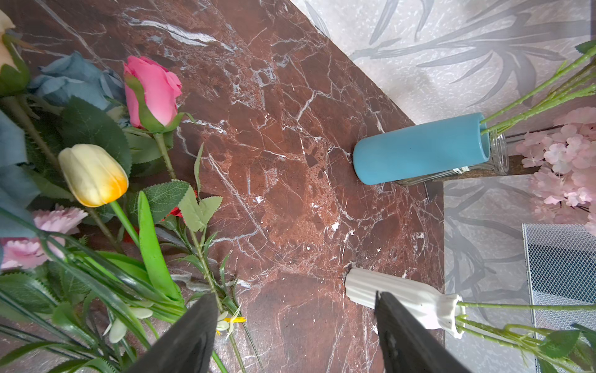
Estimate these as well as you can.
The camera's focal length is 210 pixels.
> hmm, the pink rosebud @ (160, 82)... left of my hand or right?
left
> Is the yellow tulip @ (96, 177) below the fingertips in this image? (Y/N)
N
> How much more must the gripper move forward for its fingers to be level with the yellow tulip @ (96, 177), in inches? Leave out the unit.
3.0
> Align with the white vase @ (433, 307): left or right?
right
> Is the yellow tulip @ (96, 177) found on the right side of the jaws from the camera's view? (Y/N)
N
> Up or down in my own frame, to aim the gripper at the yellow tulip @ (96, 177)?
up
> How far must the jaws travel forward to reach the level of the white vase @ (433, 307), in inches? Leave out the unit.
5.1
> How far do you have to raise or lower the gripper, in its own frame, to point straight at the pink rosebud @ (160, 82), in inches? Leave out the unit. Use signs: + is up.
3.2
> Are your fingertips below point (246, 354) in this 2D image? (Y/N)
N
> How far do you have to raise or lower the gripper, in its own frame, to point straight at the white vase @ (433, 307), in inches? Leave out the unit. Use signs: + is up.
-7.6
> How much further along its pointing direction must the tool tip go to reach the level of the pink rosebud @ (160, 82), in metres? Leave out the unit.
0.137
